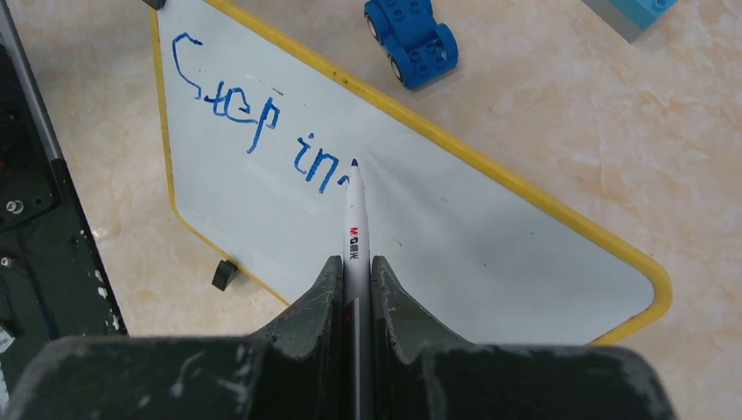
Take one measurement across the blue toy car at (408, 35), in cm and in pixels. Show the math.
Real size: about 5.0 cm
Edge pixels: (385, 49), (435, 21)
Apparent size = sqrt((435 - 385)^2 + (49 - 21)^2) = 57 px
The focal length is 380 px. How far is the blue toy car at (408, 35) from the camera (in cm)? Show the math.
Depth = focal length * real size / apparent size = 380 * 5.0 / 57 = 33.3 cm
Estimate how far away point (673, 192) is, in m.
0.329
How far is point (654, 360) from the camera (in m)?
0.313
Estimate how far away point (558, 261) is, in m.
0.169
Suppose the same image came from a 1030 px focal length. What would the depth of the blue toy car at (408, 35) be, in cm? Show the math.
Depth = focal length * real size / apparent size = 1030 * 5.0 / 57 = 90.4 cm
